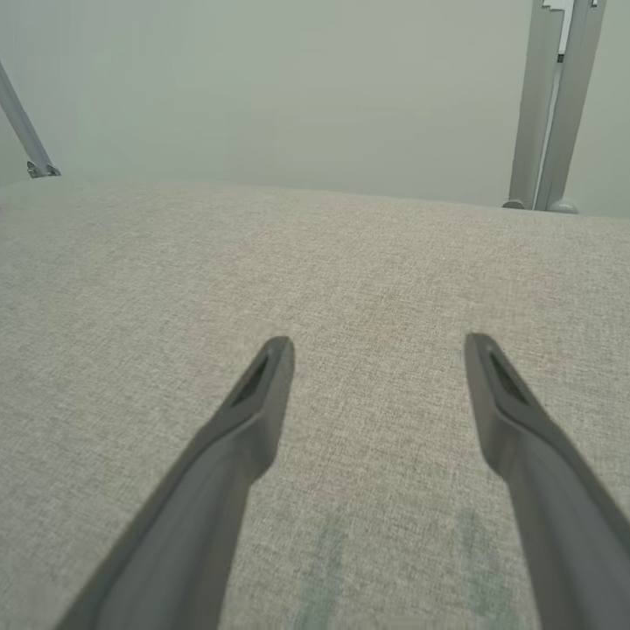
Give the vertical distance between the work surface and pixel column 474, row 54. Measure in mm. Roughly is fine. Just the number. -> 42
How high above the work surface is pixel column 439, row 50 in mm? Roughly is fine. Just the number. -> 48
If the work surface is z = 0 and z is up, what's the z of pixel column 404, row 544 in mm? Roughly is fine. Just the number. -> 0
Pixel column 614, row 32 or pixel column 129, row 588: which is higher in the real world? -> pixel column 129, row 588
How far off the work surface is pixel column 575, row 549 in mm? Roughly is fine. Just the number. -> 88
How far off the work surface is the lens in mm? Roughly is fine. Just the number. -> 155
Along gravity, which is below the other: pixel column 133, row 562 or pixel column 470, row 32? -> pixel column 470, row 32
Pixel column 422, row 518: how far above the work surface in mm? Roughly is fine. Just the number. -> 0
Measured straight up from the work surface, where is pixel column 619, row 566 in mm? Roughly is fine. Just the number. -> 90
